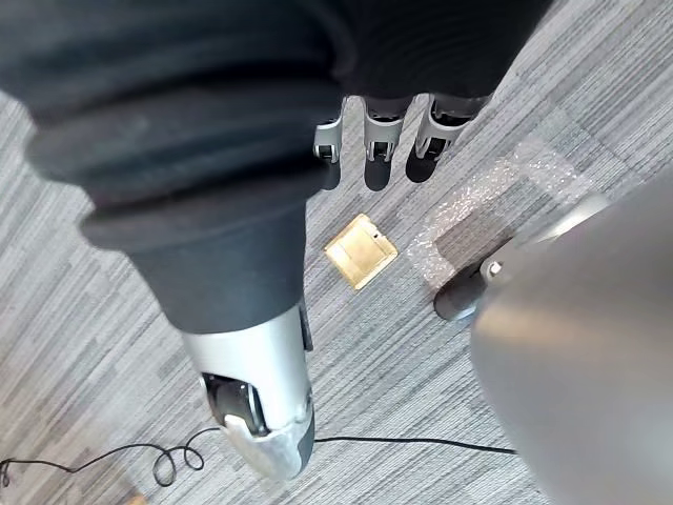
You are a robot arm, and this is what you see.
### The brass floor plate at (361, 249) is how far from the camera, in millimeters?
614 millimeters

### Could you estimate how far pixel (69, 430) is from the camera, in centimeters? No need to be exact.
85 centimeters

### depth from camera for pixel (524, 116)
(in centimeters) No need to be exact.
52 centimeters

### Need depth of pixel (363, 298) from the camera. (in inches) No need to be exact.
24 inches

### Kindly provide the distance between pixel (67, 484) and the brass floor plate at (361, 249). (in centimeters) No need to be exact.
103 centimeters

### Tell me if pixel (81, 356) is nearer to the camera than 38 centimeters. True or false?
False

